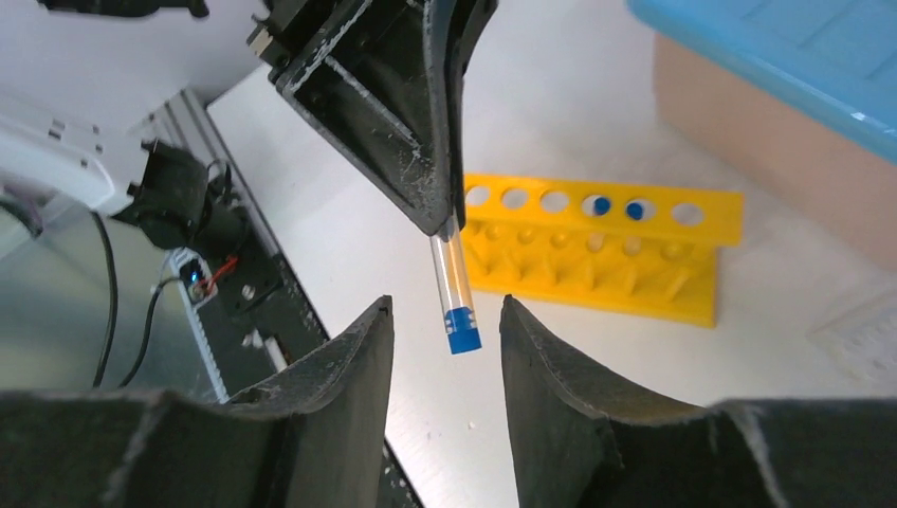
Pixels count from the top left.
<question>To wedge a folded napkin into the gap between the blue-capped tube and the blue lid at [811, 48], which side of the blue lid should it go against, from the camera's view: right or left?</question>
<answer>Left</answer>
<question>If the image gets a direction arrow showing which way the gripper must move to reach the blue lid, does it point left or right?</question>
<answer>Right</answer>
<question>In a nearest-first ordering of the blue lid and the blue-capped tube by distance from the camera, would placing the blue-capped tube first be correct or wrong?</question>
<answer>Correct</answer>
<question>If they were exactly equal in size, which would fill less of the frame: the blue lid or the blue-capped tube?</question>
<answer>The blue lid</answer>
